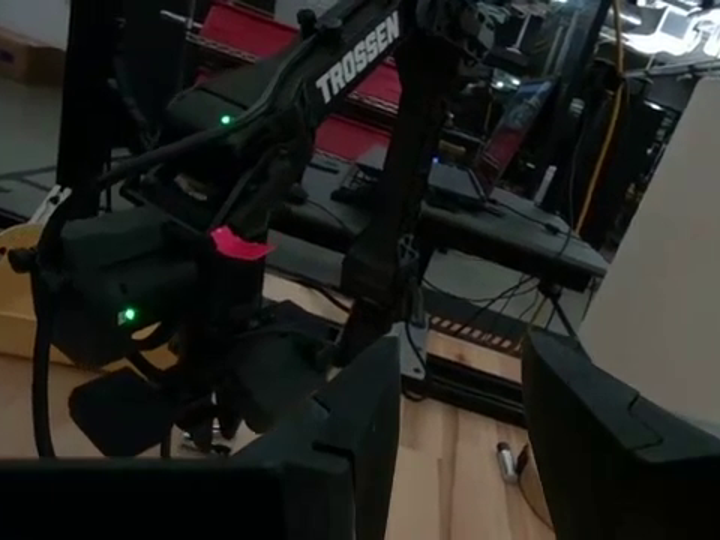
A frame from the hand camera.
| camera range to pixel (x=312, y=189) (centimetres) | 103.8 |
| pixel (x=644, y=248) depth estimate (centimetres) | 38.7 |
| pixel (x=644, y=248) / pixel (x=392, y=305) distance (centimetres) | 26.7 |
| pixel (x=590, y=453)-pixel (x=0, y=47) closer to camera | pixel (x=590, y=453) |
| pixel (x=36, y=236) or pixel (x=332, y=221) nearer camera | pixel (x=36, y=236) |
